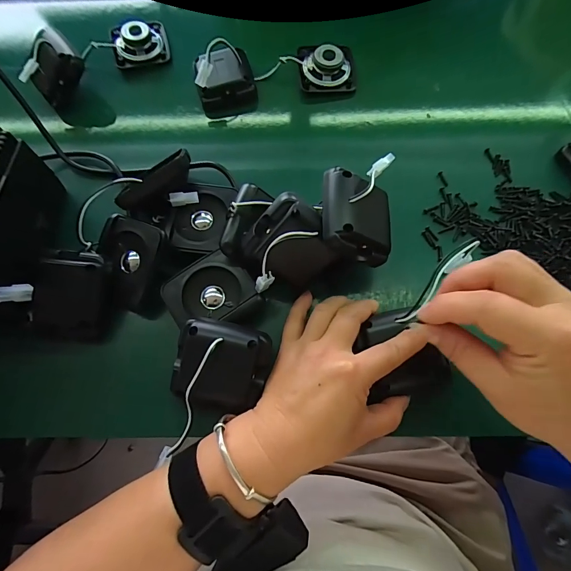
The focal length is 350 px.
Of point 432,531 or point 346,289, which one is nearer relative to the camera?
point 346,289

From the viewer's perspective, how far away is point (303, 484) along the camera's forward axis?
0.374 metres

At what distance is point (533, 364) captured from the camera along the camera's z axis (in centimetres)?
17.6

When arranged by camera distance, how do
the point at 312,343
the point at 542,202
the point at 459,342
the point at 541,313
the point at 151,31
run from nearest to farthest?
the point at 541,313 → the point at 459,342 → the point at 312,343 → the point at 542,202 → the point at 151,31

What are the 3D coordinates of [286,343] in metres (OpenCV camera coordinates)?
(0.001, 0.046, 0.280)

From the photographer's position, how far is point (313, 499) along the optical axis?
0.348 meters

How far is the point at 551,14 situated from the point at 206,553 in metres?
0.984

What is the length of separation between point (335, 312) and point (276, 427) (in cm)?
9.4

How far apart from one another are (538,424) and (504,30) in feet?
2.818

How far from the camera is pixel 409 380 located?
0.290m

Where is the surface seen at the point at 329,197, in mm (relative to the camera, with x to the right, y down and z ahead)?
(34, -68, 275)

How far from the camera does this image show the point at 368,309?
285 millimetres

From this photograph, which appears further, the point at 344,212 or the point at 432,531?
the point at 432,531

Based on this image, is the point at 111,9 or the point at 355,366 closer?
the point at 355,366

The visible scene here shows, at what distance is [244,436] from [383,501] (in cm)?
23.9

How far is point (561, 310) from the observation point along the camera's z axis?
0.575 ft

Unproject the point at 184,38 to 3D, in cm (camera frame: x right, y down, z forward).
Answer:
(-12.9, -31.6, 45.3)

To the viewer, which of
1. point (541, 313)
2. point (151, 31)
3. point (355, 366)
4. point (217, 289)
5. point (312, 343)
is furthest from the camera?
point (151, 31)

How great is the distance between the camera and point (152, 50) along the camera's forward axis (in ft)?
1.414

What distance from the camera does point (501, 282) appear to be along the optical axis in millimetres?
195

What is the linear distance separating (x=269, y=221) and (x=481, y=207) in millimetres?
218

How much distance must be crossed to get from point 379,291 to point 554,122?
283 mm

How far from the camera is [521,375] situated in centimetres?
18.3
